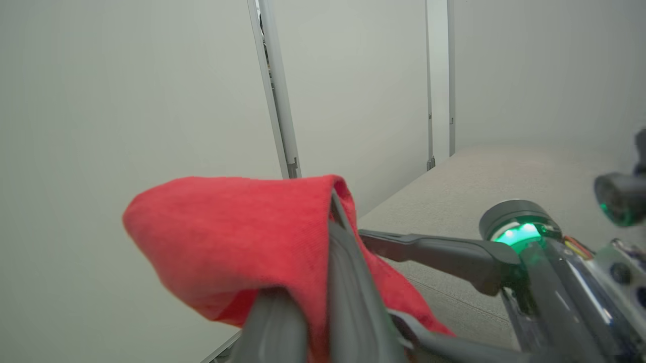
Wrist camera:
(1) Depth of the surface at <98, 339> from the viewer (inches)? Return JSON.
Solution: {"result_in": 18.4}
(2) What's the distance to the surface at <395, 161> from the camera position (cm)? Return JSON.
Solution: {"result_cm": 123.9}
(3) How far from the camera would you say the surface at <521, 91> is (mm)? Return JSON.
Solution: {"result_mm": 970}
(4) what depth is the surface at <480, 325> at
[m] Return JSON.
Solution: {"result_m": 0.356}
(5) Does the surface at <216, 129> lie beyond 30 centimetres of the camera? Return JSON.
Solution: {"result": true}
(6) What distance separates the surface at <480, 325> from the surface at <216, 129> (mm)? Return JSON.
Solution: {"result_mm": 643}
